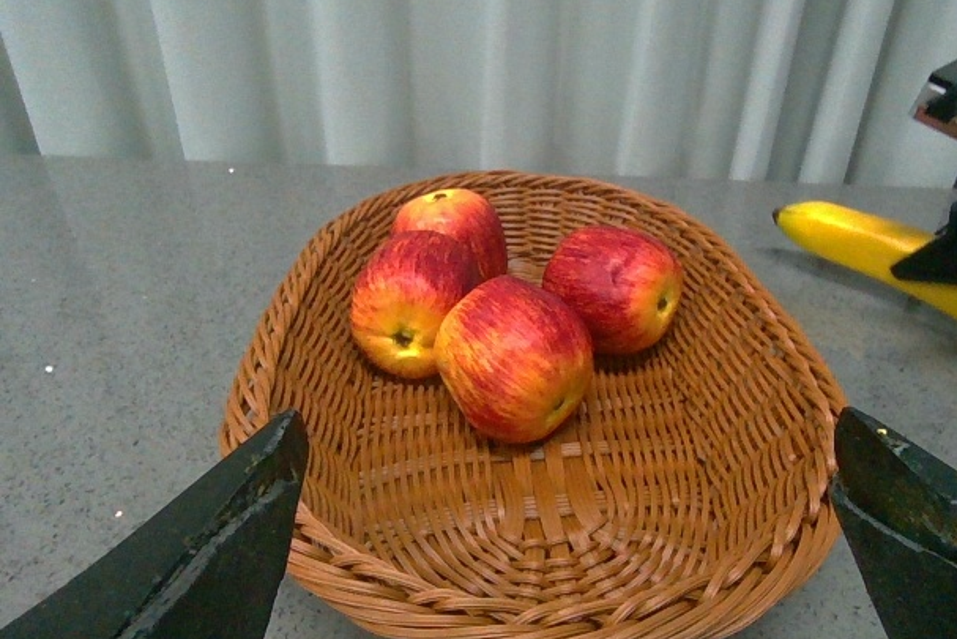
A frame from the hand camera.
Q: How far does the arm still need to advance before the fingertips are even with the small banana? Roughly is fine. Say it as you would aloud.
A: two hundred ninety-four millimetres
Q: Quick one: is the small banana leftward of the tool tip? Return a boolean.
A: false
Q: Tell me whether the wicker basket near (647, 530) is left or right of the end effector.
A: right
